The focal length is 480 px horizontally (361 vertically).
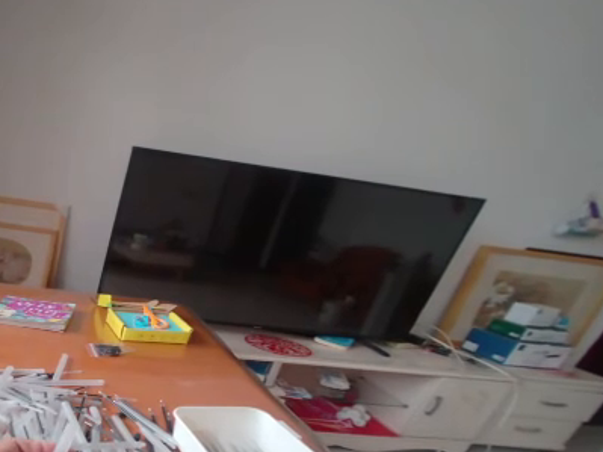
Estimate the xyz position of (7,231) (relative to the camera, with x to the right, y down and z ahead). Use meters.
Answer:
(-1.023, -0.025, 1.603)

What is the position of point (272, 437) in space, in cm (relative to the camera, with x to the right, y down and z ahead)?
(-1.6, 31.1, 53.2)

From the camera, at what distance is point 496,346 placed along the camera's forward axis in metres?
2.59

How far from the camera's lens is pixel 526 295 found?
2.92 meters

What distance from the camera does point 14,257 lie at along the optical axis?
161.0 centimetres

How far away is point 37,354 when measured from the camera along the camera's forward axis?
2.136ft

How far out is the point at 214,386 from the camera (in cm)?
73.1

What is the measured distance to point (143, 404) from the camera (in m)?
0.58

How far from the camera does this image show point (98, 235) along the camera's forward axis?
61.24 inches

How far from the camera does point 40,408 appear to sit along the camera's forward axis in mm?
451

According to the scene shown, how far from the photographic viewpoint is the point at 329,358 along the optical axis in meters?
1.91
